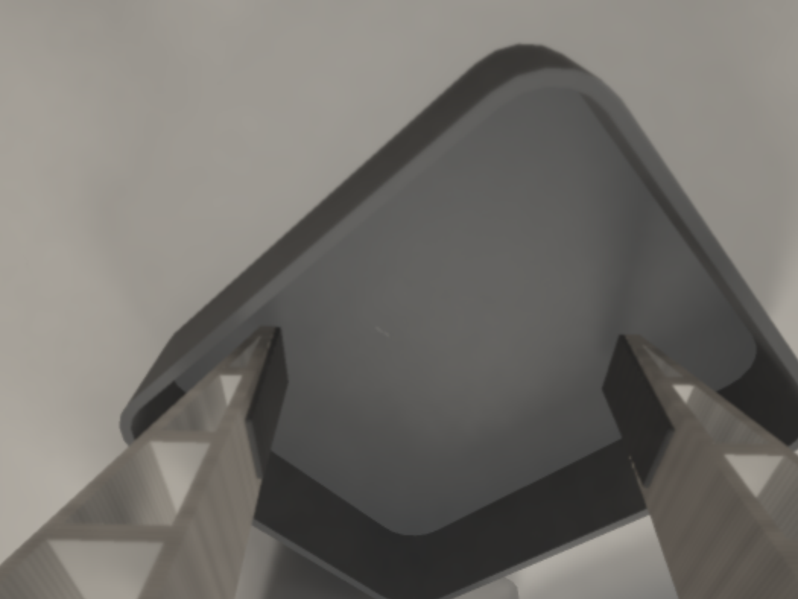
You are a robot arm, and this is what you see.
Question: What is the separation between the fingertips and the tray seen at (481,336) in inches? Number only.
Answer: 0.4

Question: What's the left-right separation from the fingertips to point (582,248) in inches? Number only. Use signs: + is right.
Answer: +1.0

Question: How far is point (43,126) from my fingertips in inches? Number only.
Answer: 3.4

